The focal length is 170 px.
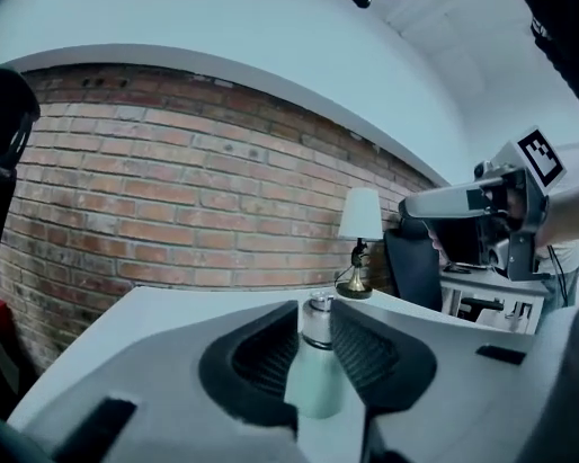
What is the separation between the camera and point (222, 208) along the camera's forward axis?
519mm

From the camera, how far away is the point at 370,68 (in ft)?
1.813

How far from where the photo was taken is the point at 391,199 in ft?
2.707

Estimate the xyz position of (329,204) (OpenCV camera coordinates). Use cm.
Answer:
(16.1, -11.0, 66.8)

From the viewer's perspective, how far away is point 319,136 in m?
0.631

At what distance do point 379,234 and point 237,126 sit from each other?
61.5cm

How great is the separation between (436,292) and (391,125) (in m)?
0.941

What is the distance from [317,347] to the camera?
160 millimetres

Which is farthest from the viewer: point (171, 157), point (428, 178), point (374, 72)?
point (428, 178)

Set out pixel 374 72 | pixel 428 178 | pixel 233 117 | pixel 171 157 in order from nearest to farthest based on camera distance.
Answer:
1. pixel 171 157
2. pixel 233 117
3. pixel 374 72
4. pixel 428 178

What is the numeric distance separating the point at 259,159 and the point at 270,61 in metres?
0.328

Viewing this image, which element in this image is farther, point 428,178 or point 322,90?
point 428,178

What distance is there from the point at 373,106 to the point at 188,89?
724mm

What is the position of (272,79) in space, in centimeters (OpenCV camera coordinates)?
(-7.3, -48.1, 42.8)

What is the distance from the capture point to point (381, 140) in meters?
0.658

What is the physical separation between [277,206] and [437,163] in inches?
43.37

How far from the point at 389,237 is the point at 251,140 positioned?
701 millimetres

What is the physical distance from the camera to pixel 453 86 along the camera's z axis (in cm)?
118.3

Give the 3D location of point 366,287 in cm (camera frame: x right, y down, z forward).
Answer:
(27.8, 21.3, 57.3)

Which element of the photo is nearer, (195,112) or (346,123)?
(195,112)

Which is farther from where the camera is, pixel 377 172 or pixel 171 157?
pixel 377 172

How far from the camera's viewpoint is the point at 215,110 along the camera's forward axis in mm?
480

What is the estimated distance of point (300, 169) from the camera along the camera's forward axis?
611 mm
